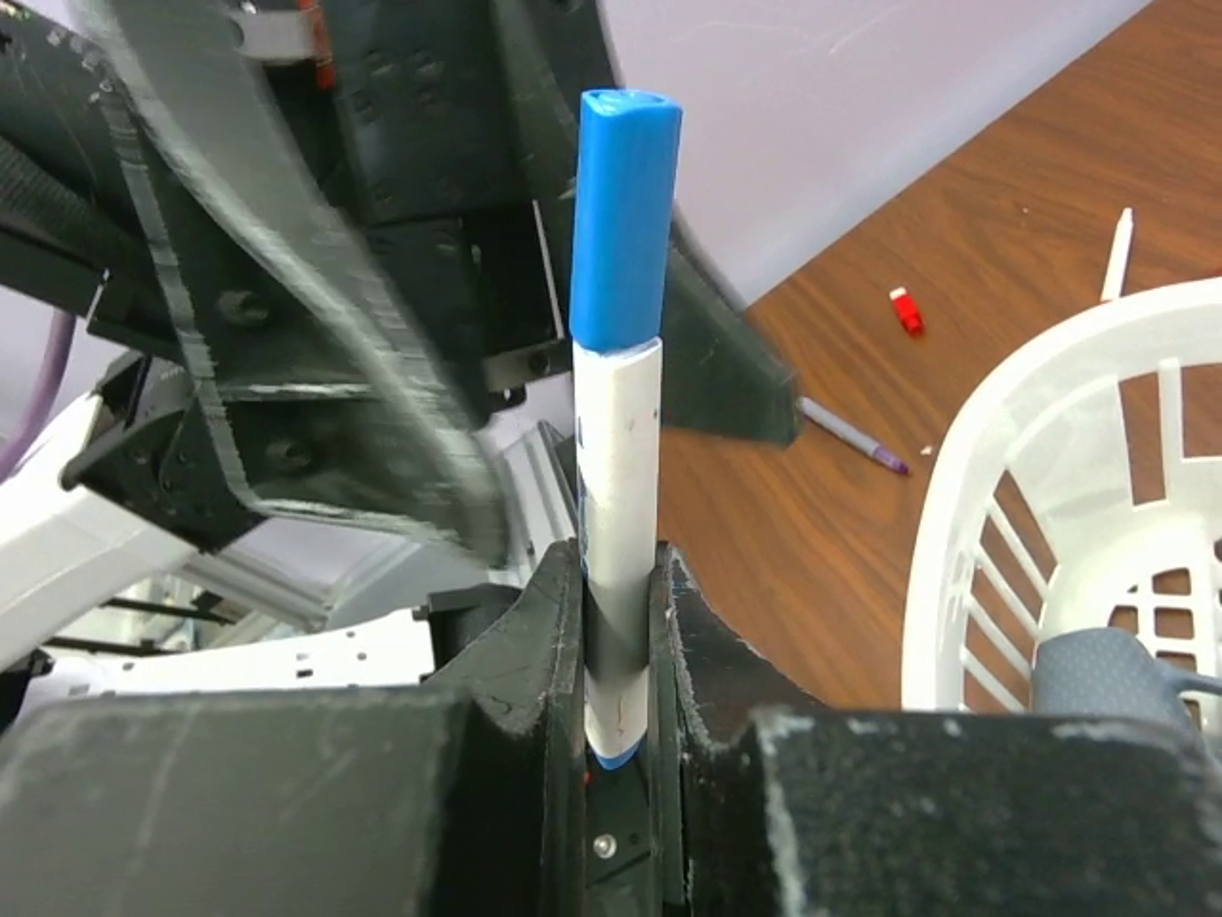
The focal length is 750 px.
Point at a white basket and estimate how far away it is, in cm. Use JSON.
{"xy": [1041, 434], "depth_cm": 31.3}
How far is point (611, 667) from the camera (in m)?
0.128
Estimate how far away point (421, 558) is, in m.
0.716
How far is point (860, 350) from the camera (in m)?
0.556
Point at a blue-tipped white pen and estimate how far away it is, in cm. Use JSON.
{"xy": [631, 128], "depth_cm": 8.3}
